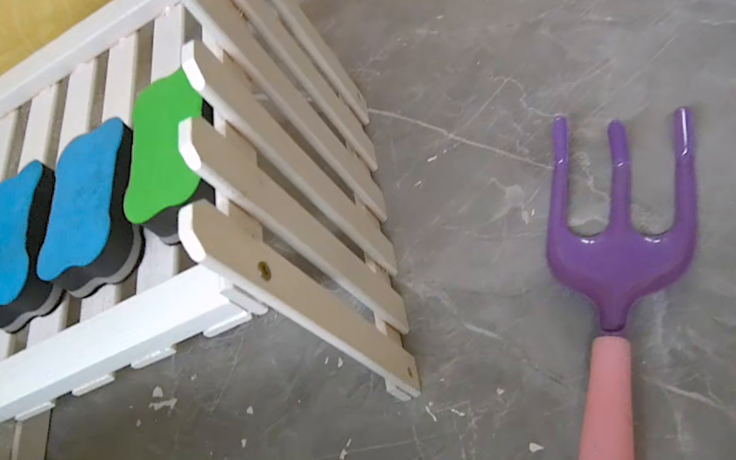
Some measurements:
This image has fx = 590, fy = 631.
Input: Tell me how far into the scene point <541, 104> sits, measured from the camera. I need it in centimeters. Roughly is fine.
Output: Around 35 centimeters.
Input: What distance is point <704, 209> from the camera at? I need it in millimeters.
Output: Depth: 281 millimeters.
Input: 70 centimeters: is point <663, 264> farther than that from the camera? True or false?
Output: false
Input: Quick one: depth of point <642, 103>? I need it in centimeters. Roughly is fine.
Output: 32 centimeters.
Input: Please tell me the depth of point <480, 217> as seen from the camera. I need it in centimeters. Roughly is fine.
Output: Its depth is about 34 centimeters.
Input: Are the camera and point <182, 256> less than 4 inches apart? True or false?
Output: false
